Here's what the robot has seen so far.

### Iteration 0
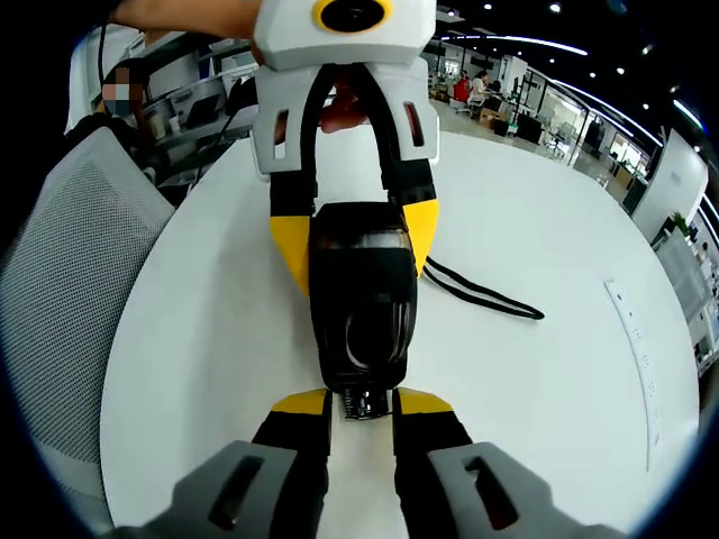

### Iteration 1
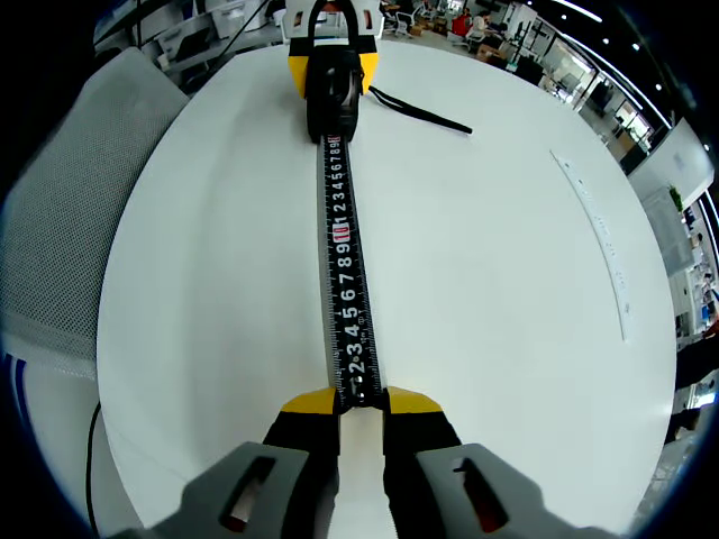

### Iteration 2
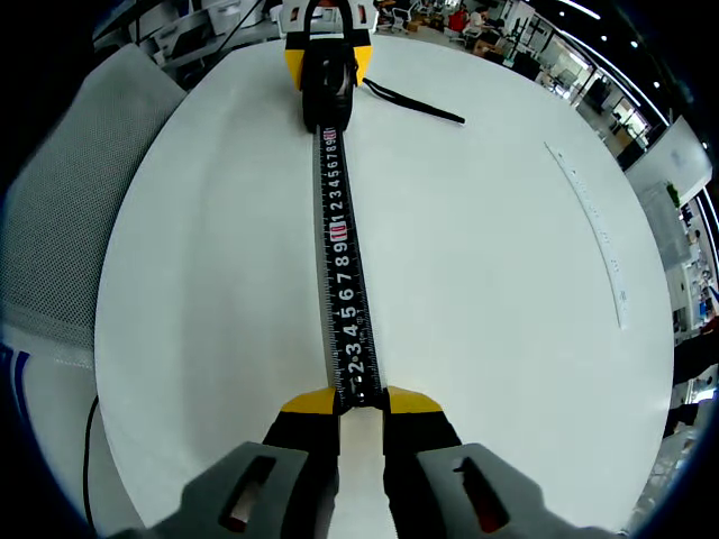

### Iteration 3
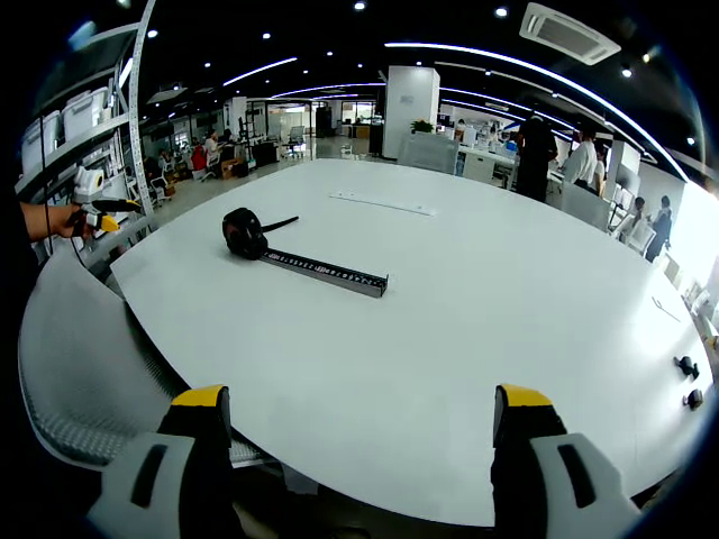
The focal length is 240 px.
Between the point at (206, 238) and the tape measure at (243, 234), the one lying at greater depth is the point at (206, 238).
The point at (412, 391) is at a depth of 22 cm.
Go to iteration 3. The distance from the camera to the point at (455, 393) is 21 cm.
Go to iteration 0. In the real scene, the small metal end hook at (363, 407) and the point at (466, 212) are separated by 23 cm, point to point.
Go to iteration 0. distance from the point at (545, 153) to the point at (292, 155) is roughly 456 cm
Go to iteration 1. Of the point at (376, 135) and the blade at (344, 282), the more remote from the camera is the point at (376, 135).
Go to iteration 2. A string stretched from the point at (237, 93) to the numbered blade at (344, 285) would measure 32 cm.
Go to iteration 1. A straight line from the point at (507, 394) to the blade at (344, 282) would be 14 cm long.
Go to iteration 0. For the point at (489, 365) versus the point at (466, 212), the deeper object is the point at (466, 212).
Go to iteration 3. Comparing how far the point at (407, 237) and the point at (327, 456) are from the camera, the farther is the point at (407, 237).
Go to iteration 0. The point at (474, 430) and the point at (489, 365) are 5 cm apart.
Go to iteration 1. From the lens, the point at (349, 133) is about 17 cm away.
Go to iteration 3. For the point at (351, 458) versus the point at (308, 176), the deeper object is the point at (308, 176).
